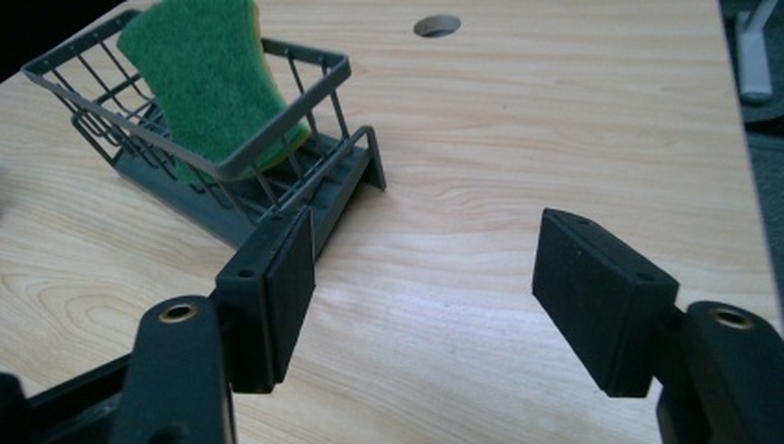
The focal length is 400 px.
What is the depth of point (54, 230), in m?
0.324
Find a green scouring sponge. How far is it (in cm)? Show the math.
Pixel: (189, 41)
Edge pixels: (157, 101), (260, 39)
Size in the image = √((260 − 157)² + (101 − 39)²) = 120 px
True size ≈ 6.6 cm
Distance from the camera = focal length × true size ÷ size in the image = 400 × 6.6 ÷ 120 = 22.0 cm
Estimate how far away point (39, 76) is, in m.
0.265
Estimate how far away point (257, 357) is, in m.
0.074
